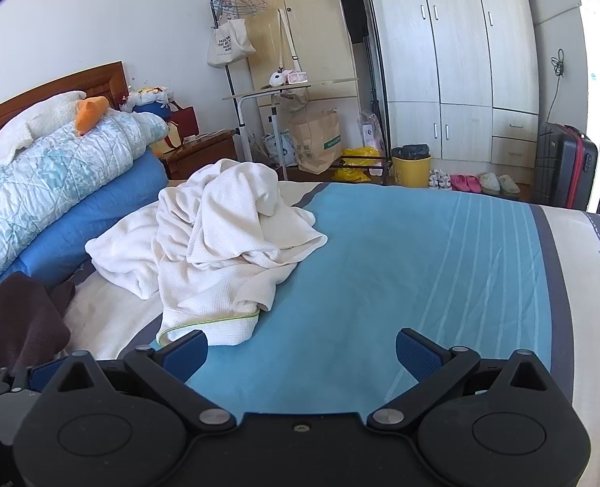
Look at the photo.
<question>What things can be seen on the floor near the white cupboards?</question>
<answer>A yellow bin, several pairs of shoes and a dark suitcase.</answer>
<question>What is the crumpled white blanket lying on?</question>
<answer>The crumpled white blanket is lying on the bed.</answer>
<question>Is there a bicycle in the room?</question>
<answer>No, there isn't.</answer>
<question>closer one? point (354, 223) / the glossy wood headboard at pixel (92, 77)
Answer in a sentence.</question>
<answer>Between point (354, 223) and the glossy wood headboard at pixel (92, 77), the one closer to the camera is point (354, 223).</answer>
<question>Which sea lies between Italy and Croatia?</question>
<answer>The Adriatic Sea lies between Italy and Croatia.</answer>
